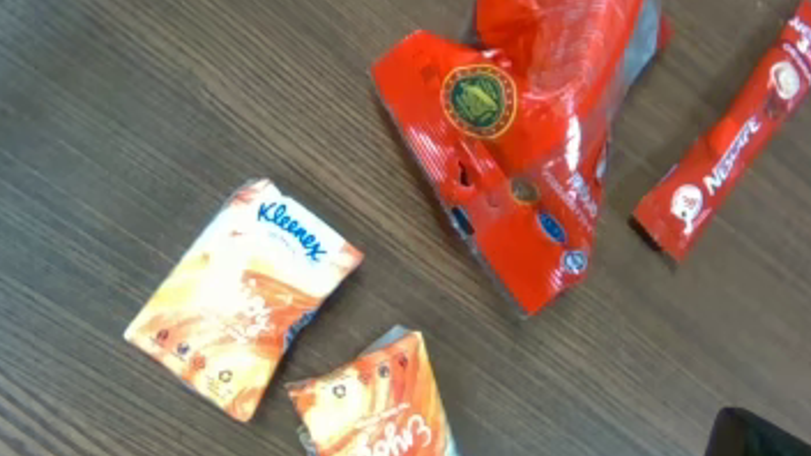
Does a rightward nudge carry the red snack bar at x=680, y=206 away from the centre or toward the centre of the image? -> Away from the centre.
Splitting the image down the middle, would the left piece hold less or more of the red snack bar at x=680, y=206 than the right piece? -> Less.
